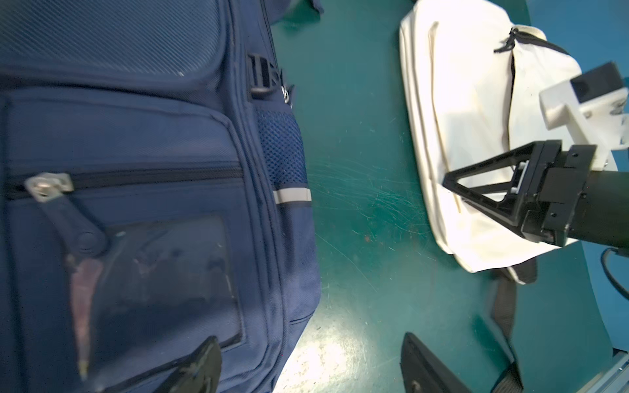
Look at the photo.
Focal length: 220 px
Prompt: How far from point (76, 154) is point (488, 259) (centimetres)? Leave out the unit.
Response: 37.4

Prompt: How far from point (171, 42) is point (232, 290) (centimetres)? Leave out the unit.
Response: 14.3

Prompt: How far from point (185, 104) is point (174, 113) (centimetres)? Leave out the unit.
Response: 0.8

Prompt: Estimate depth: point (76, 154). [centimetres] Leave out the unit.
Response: 10.9

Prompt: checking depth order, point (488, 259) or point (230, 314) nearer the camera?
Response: point (230, 314)

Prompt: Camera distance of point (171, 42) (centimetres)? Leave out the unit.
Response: 12.8

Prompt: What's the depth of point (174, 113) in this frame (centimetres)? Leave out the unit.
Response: 12.9

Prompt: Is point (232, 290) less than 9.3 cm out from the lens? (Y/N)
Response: N

